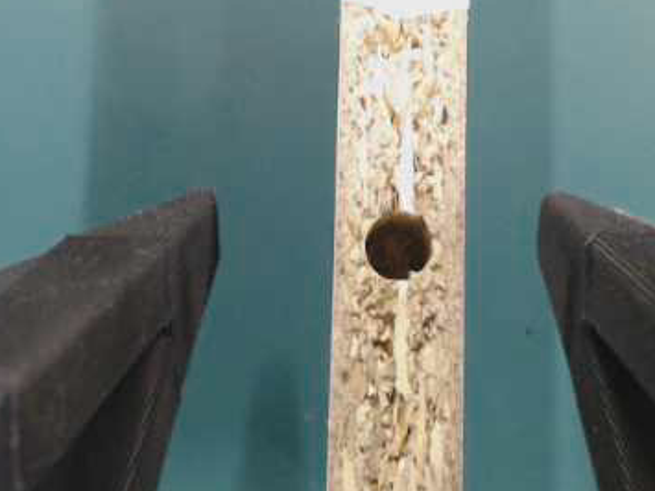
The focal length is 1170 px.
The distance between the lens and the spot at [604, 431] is 137 mm.
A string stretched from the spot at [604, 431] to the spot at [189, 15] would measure 99 mm.
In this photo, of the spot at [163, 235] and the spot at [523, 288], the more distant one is the spot at [523, 288].
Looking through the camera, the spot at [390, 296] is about 146 mm away.
